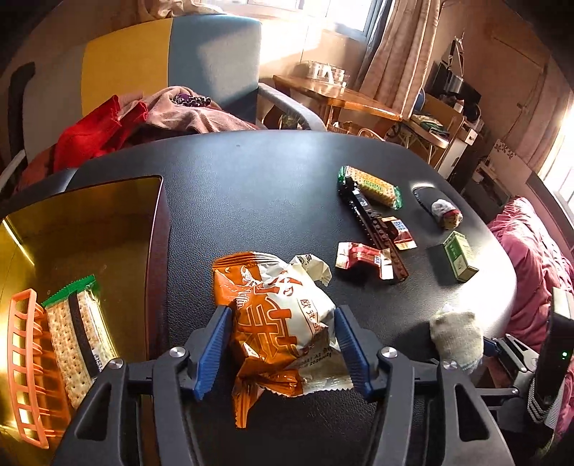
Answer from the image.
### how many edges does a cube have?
A cube has 12 edges.

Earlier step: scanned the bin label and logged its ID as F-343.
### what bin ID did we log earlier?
The logged bin ID was F-343.

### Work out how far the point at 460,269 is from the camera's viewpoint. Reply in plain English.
Looks like 9.3 inches.

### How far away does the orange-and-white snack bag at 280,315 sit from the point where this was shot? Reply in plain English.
Roughly 4.2 inches.

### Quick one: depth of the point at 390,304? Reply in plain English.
Maybe 8.0 inches.

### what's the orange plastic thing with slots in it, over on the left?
It's an orange plastic basket.

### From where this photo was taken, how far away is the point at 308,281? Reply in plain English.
That's 5.0 inches.

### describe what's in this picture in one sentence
A gripper with blue fingertips holds a crinkly orange-and-white packet over a dark table scattered with small packaged items, with a bin on the left and a second gripper on the right.

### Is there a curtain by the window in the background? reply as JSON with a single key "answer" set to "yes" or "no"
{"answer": "yes"}

